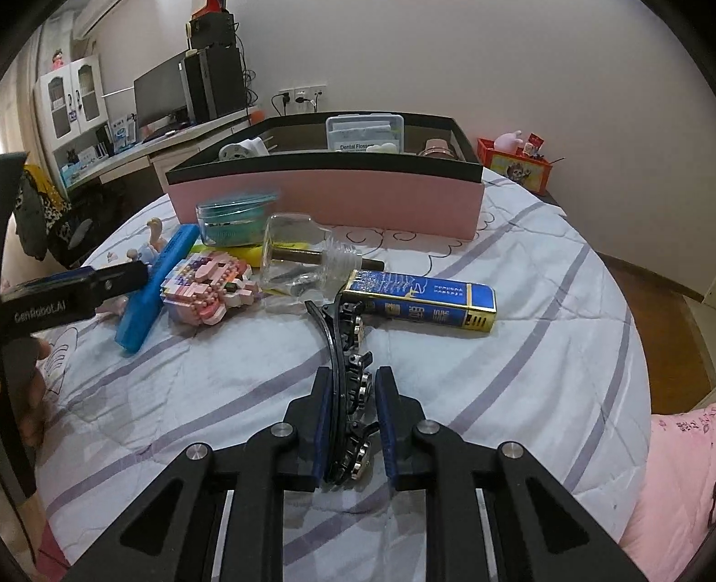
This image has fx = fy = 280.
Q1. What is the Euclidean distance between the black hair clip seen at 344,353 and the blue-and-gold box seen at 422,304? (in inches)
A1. 1.8 in.

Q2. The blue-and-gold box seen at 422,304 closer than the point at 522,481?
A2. No.

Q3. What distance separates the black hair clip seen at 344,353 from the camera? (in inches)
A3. 4.8 in.

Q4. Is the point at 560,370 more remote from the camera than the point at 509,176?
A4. No.

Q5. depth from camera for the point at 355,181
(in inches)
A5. 7.3 in.

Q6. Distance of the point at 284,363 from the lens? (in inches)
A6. 5.0 in.

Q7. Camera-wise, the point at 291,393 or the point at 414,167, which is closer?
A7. The point at 291,393.

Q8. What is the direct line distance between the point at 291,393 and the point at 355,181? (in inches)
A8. 5.6 in.

